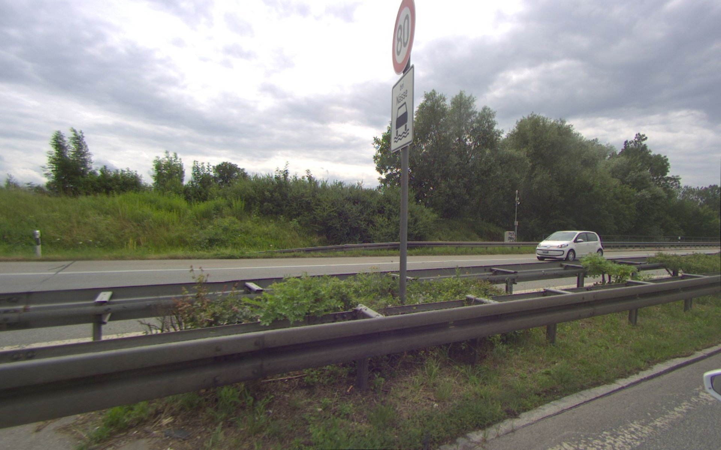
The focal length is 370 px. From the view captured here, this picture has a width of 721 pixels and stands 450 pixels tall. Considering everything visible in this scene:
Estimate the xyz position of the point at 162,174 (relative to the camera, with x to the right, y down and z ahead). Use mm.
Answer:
(-13011, -3306, 23983)

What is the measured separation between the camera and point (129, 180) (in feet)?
69.8

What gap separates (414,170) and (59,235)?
26.6 m

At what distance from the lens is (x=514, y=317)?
361 cm

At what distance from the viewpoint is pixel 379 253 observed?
19157mm

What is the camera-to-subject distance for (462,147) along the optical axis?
34.7m

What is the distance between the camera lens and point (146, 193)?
66.8ft

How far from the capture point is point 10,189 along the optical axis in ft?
58.2

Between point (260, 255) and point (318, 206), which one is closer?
point (260, 255)

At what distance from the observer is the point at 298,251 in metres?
17.3

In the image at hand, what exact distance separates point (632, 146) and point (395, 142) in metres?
79.8

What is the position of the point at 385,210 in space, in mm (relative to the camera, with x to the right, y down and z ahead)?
(1525, -1105, 25551)

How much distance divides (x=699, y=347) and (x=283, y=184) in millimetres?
22676

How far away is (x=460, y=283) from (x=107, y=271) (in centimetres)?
935

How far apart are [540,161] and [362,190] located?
23.3 metres

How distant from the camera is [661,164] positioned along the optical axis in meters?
66.4

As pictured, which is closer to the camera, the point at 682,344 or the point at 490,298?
the point at 490,298

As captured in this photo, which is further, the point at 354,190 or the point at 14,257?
the point at 354,190

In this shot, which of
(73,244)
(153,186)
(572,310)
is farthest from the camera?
(153,186)

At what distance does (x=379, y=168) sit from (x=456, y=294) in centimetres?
3291

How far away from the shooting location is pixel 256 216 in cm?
2236

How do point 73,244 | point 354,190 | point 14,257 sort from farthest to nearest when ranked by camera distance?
point 354,190
point 73,244
point 14,257

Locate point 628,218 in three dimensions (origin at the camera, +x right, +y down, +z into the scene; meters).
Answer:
(35.66, -1.20, 49.64)
